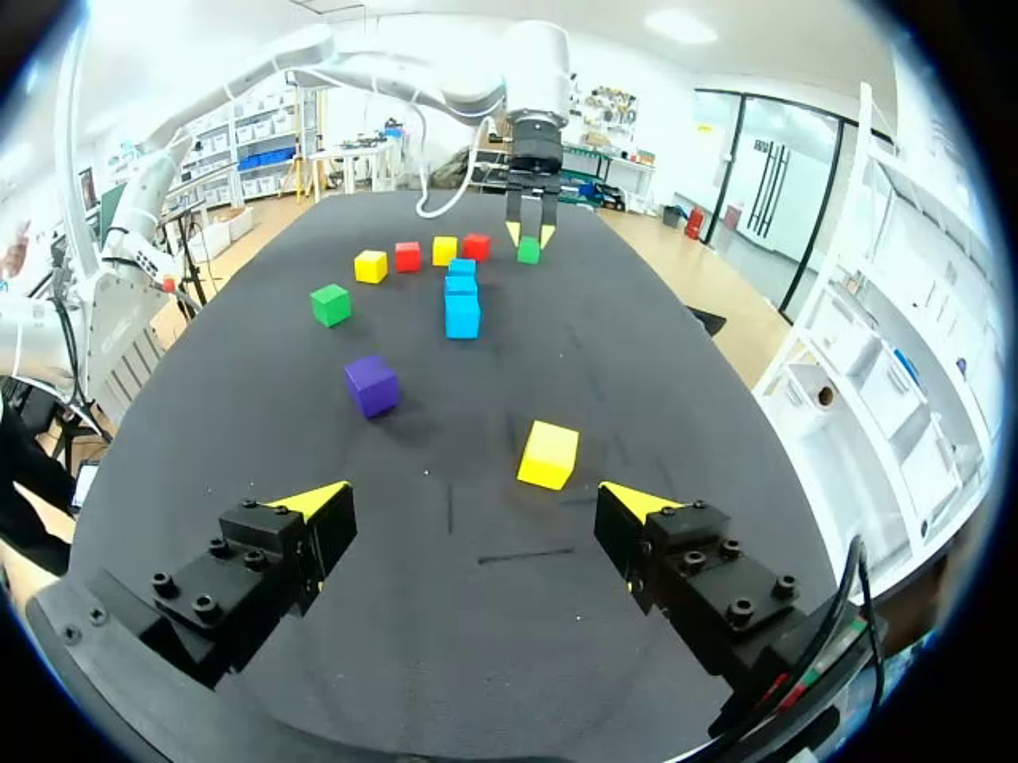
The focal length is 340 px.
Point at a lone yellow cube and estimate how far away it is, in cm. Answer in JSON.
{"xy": [546, 452], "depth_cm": 19.5}
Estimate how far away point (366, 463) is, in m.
0.209
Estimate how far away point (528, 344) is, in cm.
32.2
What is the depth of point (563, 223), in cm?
63.2
